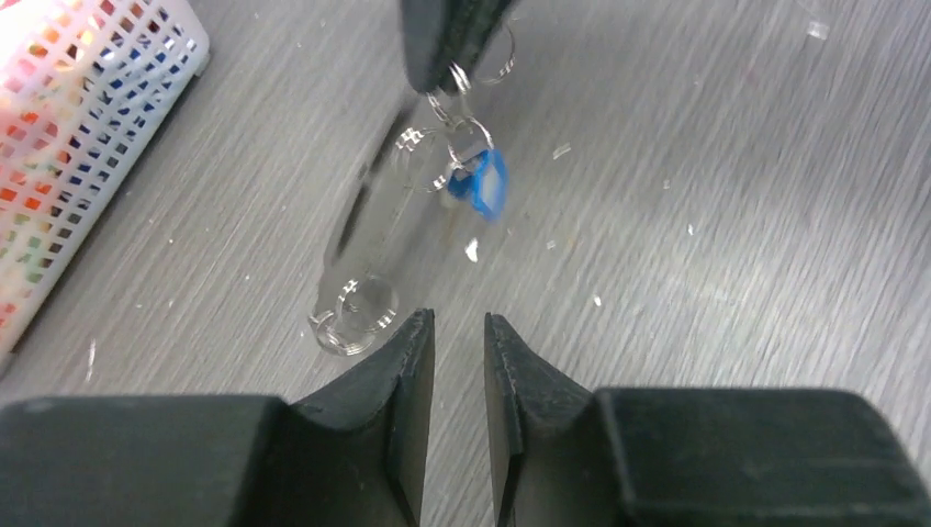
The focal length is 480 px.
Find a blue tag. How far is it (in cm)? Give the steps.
Position in the image: (490, 178)
Opposite edges: (490, 150), (490, 220)
Size in pixels = 220 - 150 = 70 px
Real size ≈ 2.3 cm
Depth = focal length × real size / size in pixels = 480 × 2.3 / 70 = 15.8 cm
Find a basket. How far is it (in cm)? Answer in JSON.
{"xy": [101, 57], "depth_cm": 26.5}
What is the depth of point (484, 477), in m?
0.193
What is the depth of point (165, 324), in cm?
27.1
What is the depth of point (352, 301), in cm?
23.8
